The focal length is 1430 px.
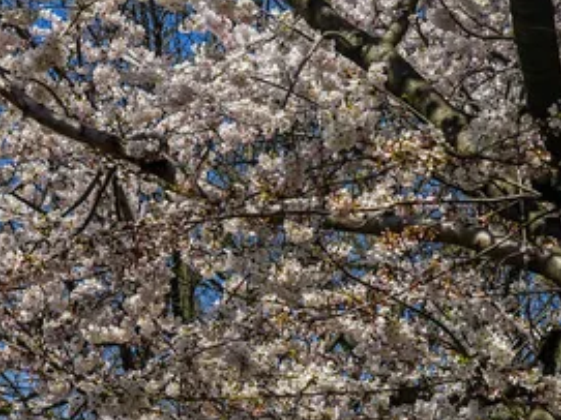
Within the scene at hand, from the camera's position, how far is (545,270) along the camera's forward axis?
4.87 m

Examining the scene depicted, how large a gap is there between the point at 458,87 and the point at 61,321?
82.7 inches

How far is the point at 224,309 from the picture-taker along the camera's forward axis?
674 centimetres

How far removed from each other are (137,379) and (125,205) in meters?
1.18

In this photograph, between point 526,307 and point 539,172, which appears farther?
point 526,307

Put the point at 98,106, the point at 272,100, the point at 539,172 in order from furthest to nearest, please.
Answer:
the point at 98,106, the point at 272,100, the point at 539,172

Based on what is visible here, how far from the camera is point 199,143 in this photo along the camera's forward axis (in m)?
6.27

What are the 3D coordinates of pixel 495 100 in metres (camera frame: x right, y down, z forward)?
(1.00, -0.51, 6.83)

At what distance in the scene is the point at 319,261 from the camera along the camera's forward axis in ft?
18.7

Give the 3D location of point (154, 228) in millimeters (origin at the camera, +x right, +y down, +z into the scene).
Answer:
(-392, 58, 4435)

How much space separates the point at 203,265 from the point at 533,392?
133 centimetres

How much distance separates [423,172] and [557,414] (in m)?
1.65

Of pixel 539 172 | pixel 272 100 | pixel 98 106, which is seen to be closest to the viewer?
pixel 539 172

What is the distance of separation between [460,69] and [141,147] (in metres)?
2.68

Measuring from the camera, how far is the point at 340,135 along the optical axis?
4114 mm

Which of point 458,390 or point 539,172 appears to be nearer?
point 539,172

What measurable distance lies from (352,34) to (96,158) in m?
1.16

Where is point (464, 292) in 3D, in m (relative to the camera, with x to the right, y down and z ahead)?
(0.63, 0.28, 4.97)

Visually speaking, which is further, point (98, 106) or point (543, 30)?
point (98, 106)

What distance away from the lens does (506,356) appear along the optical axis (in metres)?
5.15

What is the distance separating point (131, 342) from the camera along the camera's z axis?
6.26 metres

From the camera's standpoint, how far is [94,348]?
21.6 ft

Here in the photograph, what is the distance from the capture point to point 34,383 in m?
6.48
